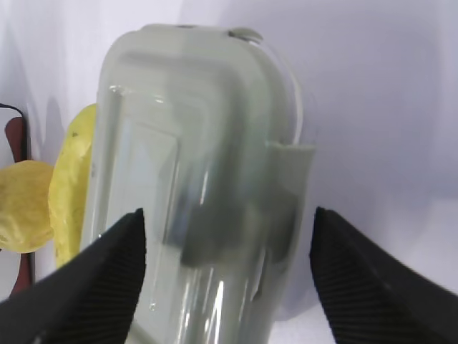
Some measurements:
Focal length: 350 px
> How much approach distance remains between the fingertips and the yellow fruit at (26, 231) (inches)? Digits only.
5.1
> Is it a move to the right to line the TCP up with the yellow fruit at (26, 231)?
no
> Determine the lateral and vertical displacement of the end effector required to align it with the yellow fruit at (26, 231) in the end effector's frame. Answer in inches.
6.0 left, 3.5 down
